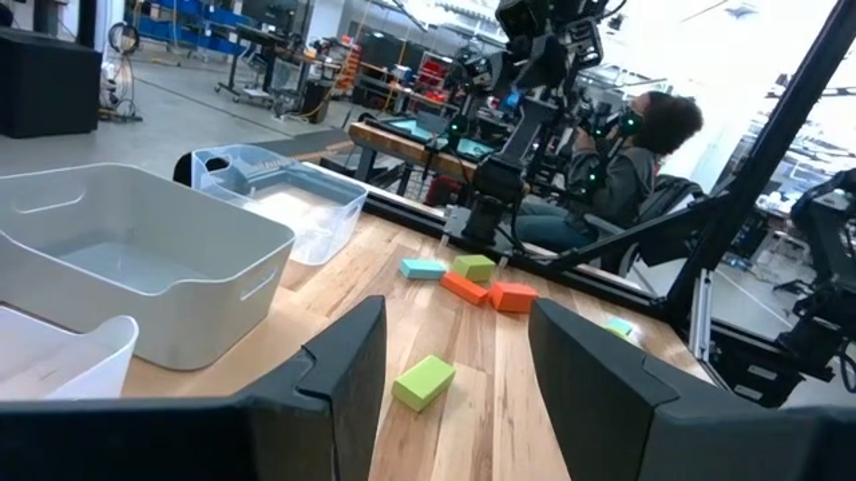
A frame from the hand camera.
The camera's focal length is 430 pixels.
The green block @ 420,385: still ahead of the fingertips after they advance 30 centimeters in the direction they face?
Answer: no
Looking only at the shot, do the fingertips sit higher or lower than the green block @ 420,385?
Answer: higher
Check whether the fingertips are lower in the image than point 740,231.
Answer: yes
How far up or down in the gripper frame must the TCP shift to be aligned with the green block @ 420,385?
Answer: down: 17.2 centimeters
